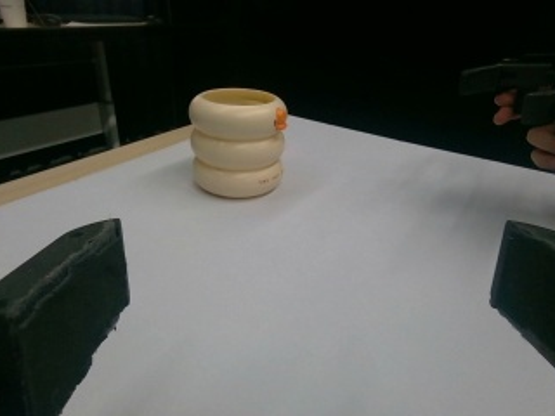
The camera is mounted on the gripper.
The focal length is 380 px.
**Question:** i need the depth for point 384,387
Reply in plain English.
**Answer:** The camera sees point 384,387 at a depth of 0.217 metres.

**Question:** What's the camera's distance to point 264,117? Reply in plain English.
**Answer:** The distance from the camera to point 264,117 is 0.364 metres.

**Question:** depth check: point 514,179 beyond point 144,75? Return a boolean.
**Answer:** false

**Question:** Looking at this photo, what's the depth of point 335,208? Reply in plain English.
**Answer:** From the viewpoint of this photo, point 335,208 is 0.400 metres away.

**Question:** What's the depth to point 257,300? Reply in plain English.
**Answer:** The scene depth at point 257,300 is 0.273 metres.

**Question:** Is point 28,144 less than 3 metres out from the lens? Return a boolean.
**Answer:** true

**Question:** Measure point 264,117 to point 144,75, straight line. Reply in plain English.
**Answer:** Between point 264,117 and point 144,75, the distance is 2.151 metres.

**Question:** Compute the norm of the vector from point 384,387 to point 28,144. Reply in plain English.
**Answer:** The straight-line distance between point 384,387 and point 28,144 is 1.891 metres.

